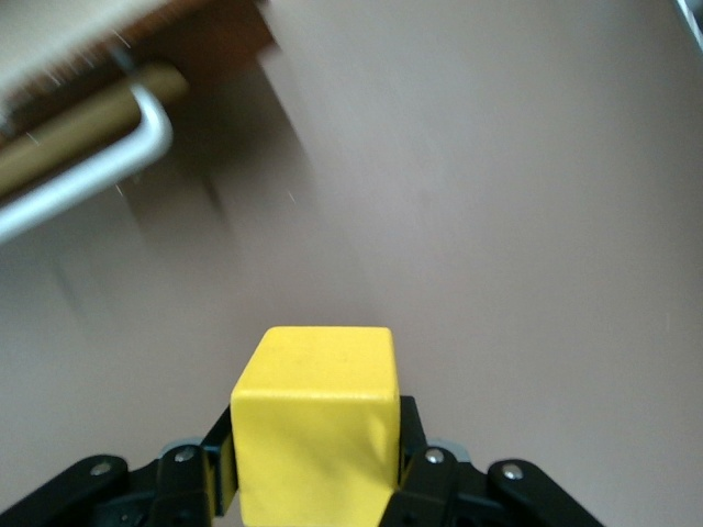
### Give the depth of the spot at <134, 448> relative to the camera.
15.5 inches

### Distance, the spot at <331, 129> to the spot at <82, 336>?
12.0 inches

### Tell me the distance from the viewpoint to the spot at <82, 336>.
15.8 inches

